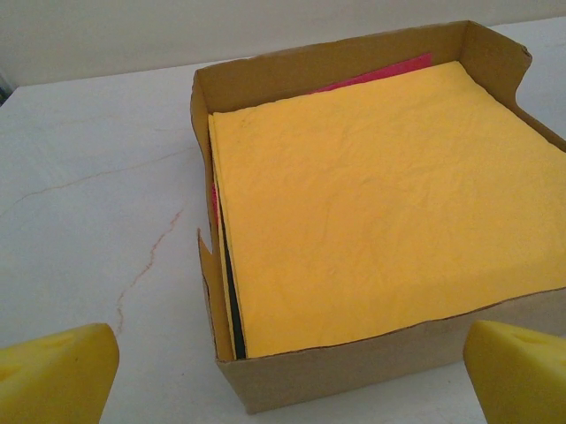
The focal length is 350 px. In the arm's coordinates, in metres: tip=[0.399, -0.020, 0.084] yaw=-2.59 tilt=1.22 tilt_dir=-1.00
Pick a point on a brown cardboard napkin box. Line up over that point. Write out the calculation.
Brown cardboard napkin box: at (286, 379)
Where the gripper would land: (293, 368)
Error right in the picture ≈ -0.003 m
Error up in the picture ≈ 0.002 m
Picture right, in the arm's axes = (cos(yaw), sin(yaw)) = (cos(-2.59), sin(-2.59)) = (-0.852, -0.524)
Picture up, in the arm's axes = (-sin(yaw), cos(yaw)) = (0.524, -0.852)
Move = error right × picture right + error up × picture up = -0.003 × (-0.852, -0.524) + 0.002 × (0.524, -0.852) = (0.004, 0.000) m
Goal = tip + move = (0.399, -0.020) + (0.004, 0.000) = (0.403, -0.020) m
Length of the move = √(0.004² + 0.000²) = 0.004 m
Lined up already (within 0.02 m)? 0.004 < 0.02, so yes
